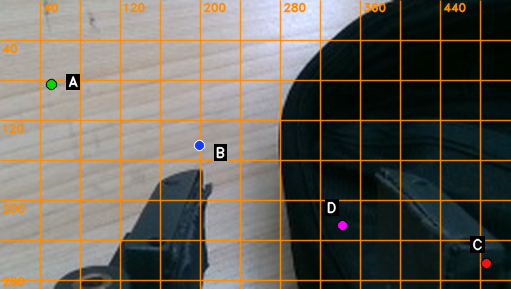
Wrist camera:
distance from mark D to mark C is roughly 105 mm
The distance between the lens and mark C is 67 mm.
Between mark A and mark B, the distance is 75 mm.
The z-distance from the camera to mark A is 205 mm.
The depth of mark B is 193 mm.
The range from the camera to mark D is 172 mm.
